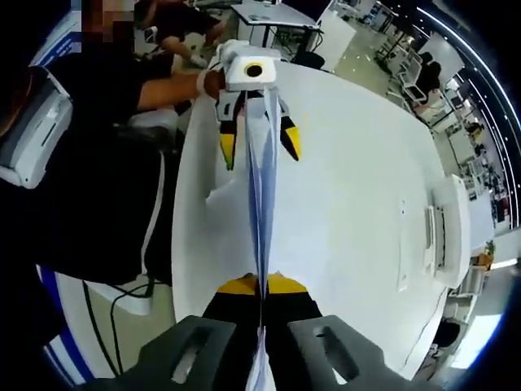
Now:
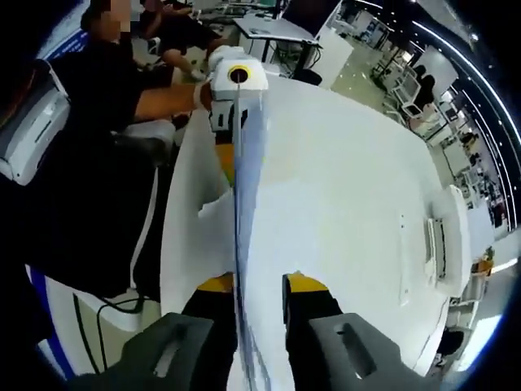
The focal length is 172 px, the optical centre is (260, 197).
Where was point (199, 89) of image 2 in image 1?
[202, 77]
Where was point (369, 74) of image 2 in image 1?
[373, 57]
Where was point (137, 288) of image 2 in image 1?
[148, 273]
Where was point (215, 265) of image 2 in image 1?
[223, 250]
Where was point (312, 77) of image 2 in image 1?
[314, 61]
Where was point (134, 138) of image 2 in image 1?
[138, 127]
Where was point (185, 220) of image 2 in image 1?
[193, 207]
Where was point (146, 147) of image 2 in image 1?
[150, 136]
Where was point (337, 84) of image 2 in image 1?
[340, 65]
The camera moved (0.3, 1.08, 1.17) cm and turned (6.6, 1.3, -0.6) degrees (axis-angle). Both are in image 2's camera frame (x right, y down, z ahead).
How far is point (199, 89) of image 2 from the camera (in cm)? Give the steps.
In image 1: (202, 77)
Lens distortion: too large to triangulate
Depth ≈ 27.6 cm
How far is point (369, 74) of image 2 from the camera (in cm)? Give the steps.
In image 1: (373, 57)
Lens distortion: too large to triangulate
Depth ≈ 284.2 cm
